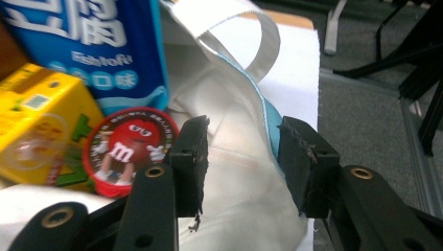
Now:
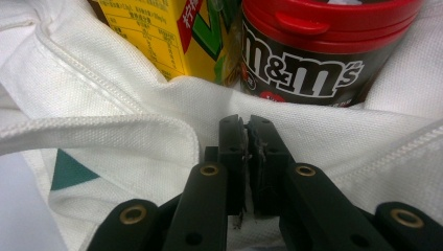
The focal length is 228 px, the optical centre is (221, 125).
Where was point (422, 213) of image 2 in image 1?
on the gripper
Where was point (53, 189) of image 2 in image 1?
out of view
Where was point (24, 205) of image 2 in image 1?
out of view
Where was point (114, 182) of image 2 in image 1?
out of view
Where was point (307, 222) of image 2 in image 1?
on the gripper
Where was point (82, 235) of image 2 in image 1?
out of view
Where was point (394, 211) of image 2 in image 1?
on the gripper
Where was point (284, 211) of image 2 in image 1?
on the gripper
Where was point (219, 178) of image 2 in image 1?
on the gripper
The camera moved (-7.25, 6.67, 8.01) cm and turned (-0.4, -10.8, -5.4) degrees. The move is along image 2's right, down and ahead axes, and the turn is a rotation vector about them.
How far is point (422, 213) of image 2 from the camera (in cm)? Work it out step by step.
In image 1: it moves with the camera, so can't triangulate
Depth ~ 5.5 cm
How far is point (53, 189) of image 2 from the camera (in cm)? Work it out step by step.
In image 1: out of view, so can't triangulate
Depth ~ 9.4 cm
